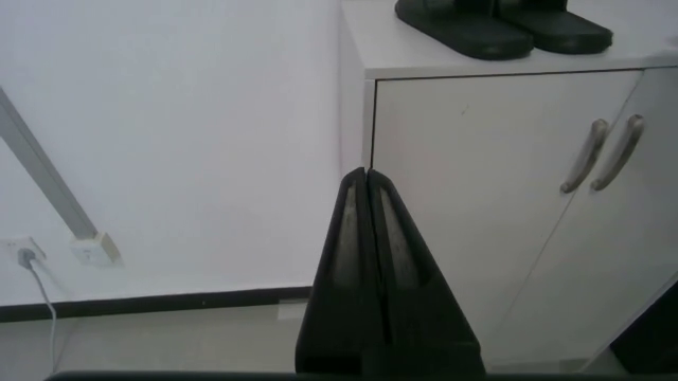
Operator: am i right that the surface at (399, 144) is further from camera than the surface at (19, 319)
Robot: No
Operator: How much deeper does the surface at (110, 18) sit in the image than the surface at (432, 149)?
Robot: 12.3 centimetres
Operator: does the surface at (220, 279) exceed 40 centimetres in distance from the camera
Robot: Yes
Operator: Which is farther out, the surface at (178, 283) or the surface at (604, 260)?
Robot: The surface at (178, 283)
